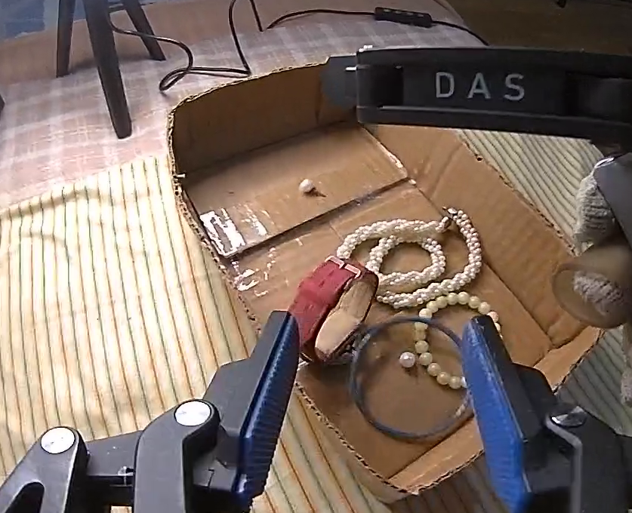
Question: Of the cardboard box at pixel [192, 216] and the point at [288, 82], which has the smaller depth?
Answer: The cardboard box at pixel [192, 216].

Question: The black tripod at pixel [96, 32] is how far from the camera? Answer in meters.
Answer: 0.309m.

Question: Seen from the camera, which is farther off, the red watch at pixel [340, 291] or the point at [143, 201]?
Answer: The point at [143, 201].

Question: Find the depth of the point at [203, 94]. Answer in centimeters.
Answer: 28.6cm.

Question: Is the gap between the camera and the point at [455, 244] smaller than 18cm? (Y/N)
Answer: N.

